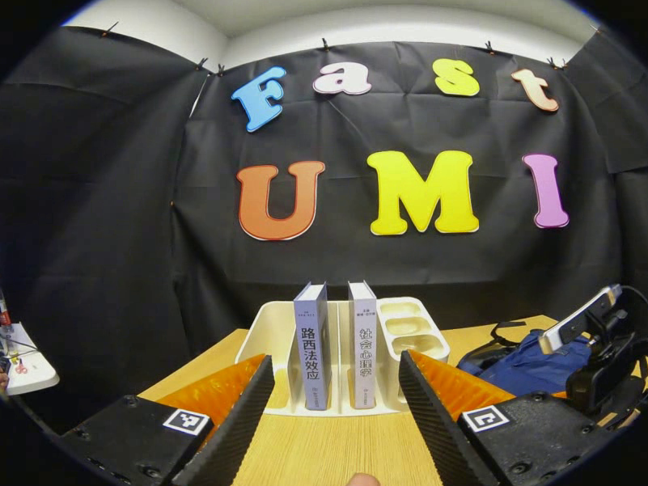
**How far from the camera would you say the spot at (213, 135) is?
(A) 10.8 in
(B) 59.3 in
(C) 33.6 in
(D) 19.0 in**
(C)

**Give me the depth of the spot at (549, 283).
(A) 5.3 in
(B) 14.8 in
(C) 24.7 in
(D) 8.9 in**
(C)

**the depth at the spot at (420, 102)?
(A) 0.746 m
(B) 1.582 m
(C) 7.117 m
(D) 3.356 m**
(A)

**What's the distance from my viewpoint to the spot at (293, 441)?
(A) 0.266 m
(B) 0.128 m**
(A)

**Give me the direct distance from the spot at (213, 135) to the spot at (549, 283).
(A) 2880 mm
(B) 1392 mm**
(B)

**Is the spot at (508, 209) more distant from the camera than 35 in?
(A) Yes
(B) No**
(B)

